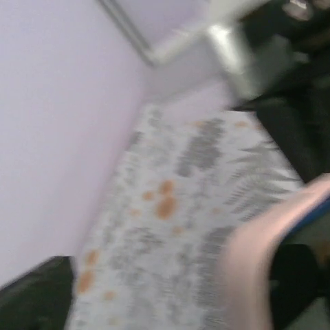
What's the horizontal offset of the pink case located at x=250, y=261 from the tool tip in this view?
14mm right
